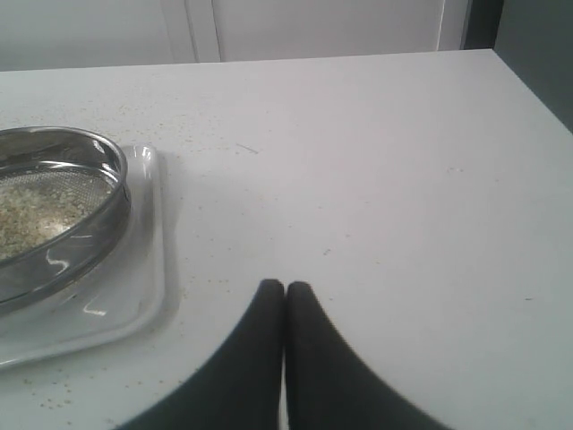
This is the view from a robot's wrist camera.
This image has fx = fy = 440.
range the spot at pixel 51,163 to the spot at pixel 153,90 (m) = 0.229
the spot at pixel 477,340 ↔ the spot at pixel 460,291 distance (m) = 0.040
the spot at pixel 153,90 range from camera (m) = 0.635
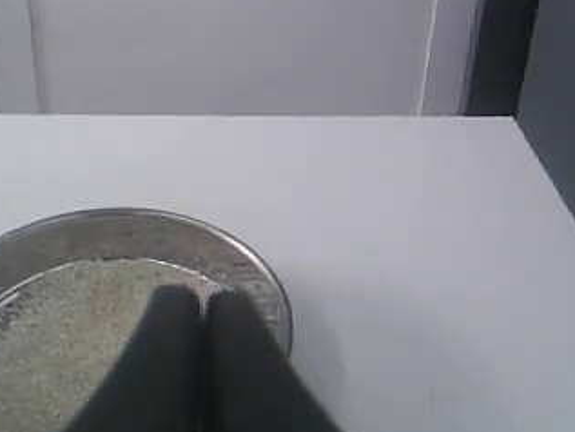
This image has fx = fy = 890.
range the spot at pixel 410,225 to the spot at pixel 463,320 (m) = 0.100
the spot at pixel 245,338 ↔ the spot at pixel 372,44 distance (m) = 1.048
the spot at pixel 372,44 range from camera (m) = 1.118
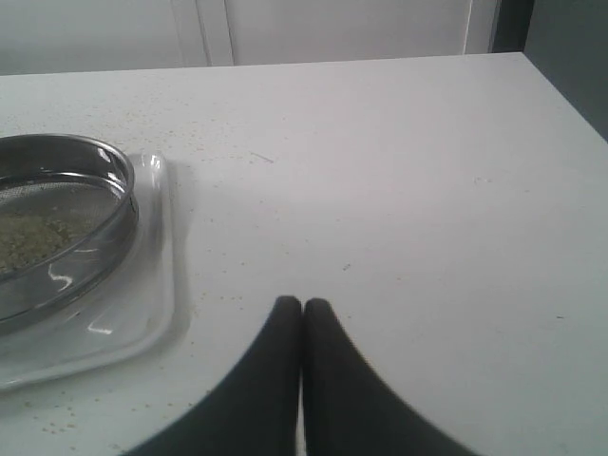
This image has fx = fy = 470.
range the spot at pixel 276,85 to the spot at pixel 389,227 (m) = 0.329
the spot at pixel 479,352 ↔ the spot at pixel 399,176 distance (m) = 0.199
the spot at pixel 389,227 range from camera (m) = 0.389
